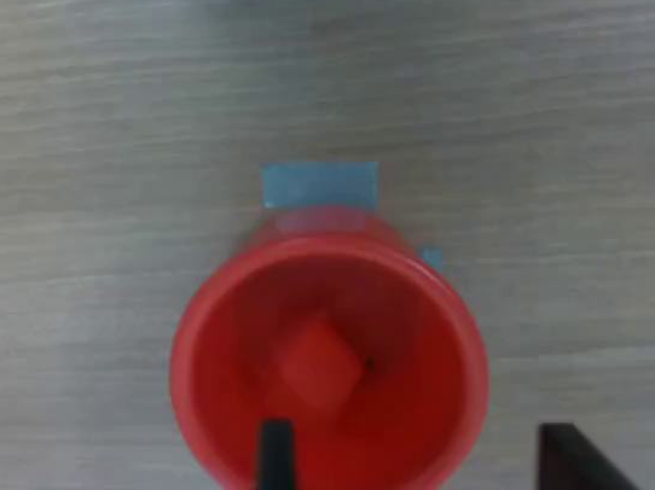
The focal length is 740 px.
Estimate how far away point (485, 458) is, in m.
0.31
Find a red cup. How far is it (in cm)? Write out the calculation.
Pixel: (197, 360)
Opposite edges: (173, 348), (483, 348)
Span in the image = 483 - 173 = 310 px
True span: about 9.0 cm
Distance from the camera = focal length * true span / span in the image = 740 * 9.0 / 310 = 21.5 cm
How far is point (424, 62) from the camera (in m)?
0.27
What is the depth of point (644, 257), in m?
0.28
